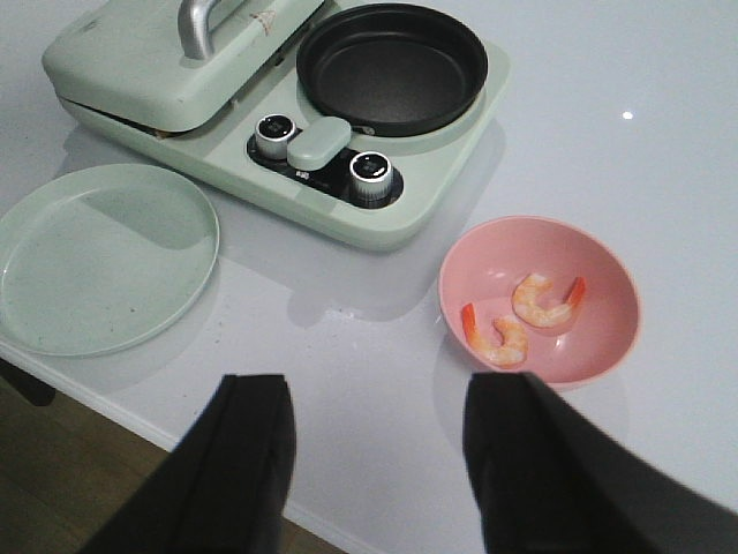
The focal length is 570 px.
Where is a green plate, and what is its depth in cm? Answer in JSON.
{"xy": [108, 251], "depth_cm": 46.8}
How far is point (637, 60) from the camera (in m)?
0.619
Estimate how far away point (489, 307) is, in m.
0.432
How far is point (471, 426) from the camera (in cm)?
10.6
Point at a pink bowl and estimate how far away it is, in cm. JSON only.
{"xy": [482, 268], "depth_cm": 43.1}
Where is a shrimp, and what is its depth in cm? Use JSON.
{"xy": [534, 285], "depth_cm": 43.5}
